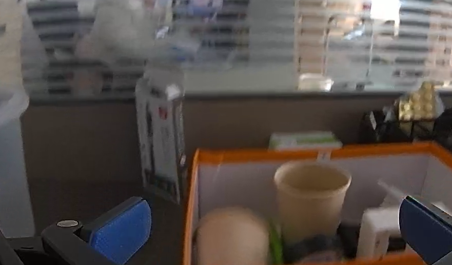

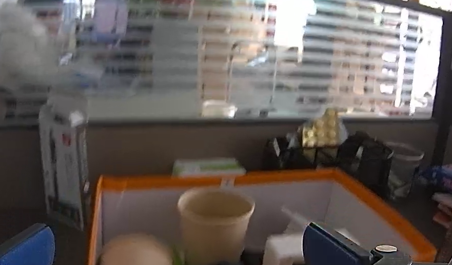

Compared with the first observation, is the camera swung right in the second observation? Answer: yes
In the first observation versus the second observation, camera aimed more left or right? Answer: left
